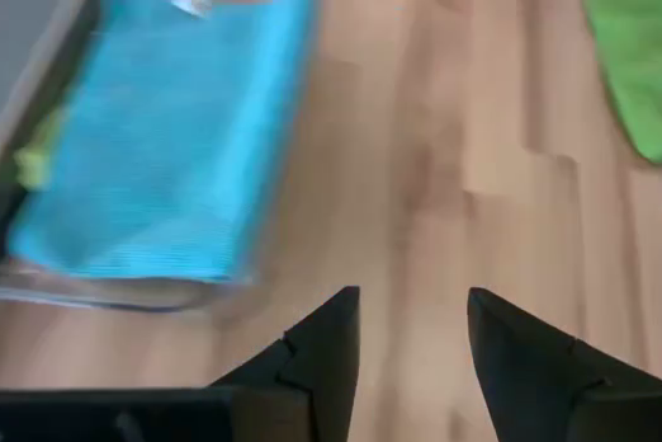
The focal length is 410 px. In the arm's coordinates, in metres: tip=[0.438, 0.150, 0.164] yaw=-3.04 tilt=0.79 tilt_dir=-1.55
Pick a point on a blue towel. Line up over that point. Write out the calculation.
Blue towel: at (147, 208)
Where the gripper would land: (374, 371)
Error right in the picture ≈ -0.131 m
Error up in the picture ≈ 0.080 m
Picture right, in the arm's axes = (cos(yaw), sin(yaw)) = (cos(-3.04), sin(-3.04)) = (-0.995, -0.101)
Picture up, in the arm's axes = (-sin(yaw), cos(yaw)) = (0.101, -0.995)
Move = error right · picture right + error up · picture up = -0.131 · (-0.995, -0.101) + 0.080 · (0.101, -0.995) = (0.138, -0.066) m
Target = tip + move = (0.438, 0.150) + (0.138, -0.066) = (0.576, 0.084) m
Distance to move = √(0.138² + (-0.066)²) = 0.153 m
Lined up before the move (within 0.02 m)? 0.153 ≥ 0.02, so no
